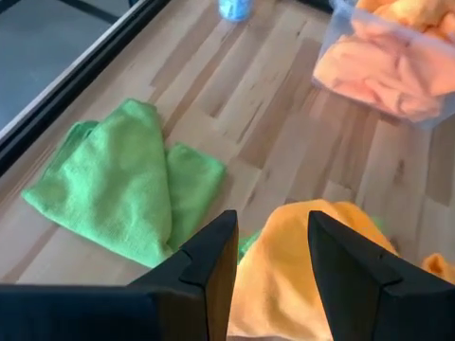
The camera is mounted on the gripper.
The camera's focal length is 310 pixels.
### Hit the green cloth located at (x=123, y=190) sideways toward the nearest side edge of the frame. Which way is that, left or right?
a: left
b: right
a

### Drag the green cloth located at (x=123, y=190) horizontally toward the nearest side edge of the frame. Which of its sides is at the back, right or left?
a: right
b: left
a

